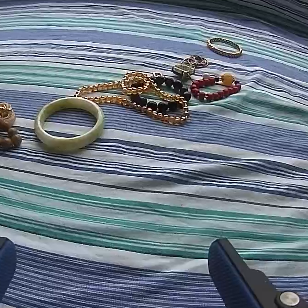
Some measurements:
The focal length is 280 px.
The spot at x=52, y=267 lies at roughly 19.5 cm from the camera.
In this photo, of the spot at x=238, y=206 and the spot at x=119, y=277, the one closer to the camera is the spot at x=119, y=277.
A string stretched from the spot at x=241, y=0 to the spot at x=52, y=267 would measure 68.2 cm.
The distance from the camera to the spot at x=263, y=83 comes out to 40.6 cm.
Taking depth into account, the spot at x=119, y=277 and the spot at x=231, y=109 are 24.7 cm apart.
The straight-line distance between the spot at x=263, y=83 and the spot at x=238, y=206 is 23.5 cm.
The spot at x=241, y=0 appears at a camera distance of 59.6 cm.
